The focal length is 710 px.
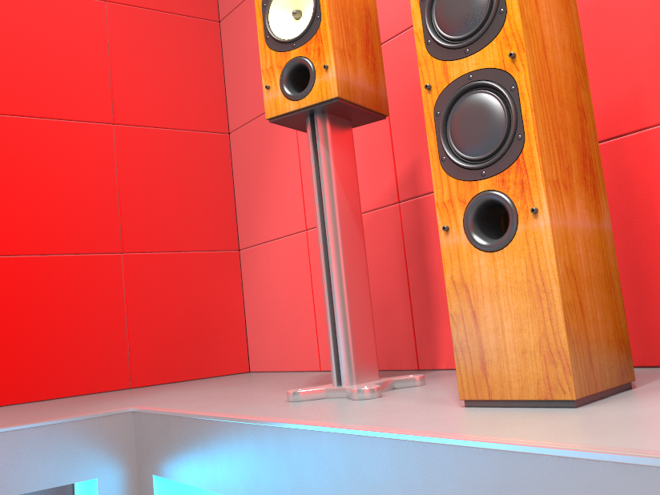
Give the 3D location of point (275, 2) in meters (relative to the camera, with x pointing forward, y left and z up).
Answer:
(1.64, 0.13, 0.57)

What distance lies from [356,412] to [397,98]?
1162 millimetres

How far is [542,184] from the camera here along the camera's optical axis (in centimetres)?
109

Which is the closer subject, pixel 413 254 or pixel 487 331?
pixel 487 331

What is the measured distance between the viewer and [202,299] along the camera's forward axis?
2810 millimetres

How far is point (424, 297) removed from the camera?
6.77 ft

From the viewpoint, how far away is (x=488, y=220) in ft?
3.95

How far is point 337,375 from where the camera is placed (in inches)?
61.7

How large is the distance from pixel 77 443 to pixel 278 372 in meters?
1.10

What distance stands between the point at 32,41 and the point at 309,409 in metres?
1.91

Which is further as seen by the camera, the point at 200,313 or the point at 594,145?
the point at 200,313

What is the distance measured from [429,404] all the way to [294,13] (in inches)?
36.4

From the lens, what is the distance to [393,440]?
0.99 meters

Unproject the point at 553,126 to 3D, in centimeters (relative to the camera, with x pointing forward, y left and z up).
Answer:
(114, -36, 19)

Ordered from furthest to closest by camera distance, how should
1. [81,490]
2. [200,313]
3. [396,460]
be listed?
[200,313], [81,490], [396,460]

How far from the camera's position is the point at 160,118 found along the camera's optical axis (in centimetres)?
282

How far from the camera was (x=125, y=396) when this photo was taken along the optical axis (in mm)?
2220

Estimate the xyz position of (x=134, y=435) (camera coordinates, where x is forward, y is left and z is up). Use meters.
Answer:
(1.77, 0.49, -0.47)

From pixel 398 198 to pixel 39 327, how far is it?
1.31 metres

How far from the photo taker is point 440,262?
2.01 m

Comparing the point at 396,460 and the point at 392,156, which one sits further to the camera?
the point at 392,156

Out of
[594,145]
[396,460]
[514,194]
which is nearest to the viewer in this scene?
[396,460]

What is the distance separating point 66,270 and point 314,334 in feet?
3.00
